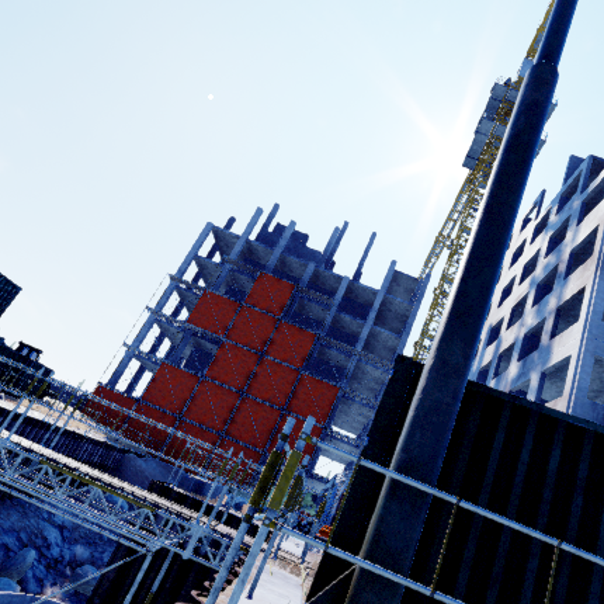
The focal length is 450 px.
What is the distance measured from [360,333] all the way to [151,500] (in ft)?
135

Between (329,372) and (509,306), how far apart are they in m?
20.6

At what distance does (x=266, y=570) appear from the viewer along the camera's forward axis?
5.86 metres

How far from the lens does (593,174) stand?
30.2 metres

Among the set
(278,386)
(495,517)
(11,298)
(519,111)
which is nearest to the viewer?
(495,517)

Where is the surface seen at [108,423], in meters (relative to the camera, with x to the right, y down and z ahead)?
(-16.35, 10.60, 39.66)

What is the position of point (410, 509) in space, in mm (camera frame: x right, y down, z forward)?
(715, 1362, 2785)

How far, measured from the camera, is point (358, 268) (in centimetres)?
5749

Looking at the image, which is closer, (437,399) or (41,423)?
(437,399)

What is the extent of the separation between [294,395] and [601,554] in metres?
37.9

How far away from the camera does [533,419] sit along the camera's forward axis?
13.0 feet

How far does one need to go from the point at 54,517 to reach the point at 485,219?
25232mm

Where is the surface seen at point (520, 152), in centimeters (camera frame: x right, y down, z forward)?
(202, -136, 407)

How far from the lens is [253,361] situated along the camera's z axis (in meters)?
41.9

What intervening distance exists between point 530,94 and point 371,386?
47.0m

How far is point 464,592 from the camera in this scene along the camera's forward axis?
3.39 m

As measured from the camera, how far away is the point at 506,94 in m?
40.0

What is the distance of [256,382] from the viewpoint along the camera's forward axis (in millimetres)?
41062

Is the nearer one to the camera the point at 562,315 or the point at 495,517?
the point at 495,517

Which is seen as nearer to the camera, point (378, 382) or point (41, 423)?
point (41, 423)

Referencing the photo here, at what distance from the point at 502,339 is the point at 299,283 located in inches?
874

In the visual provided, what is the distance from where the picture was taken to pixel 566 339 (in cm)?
2090

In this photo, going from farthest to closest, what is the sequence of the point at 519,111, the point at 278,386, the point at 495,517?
the point at 278,386
the point at 519,111
the point at 495,517
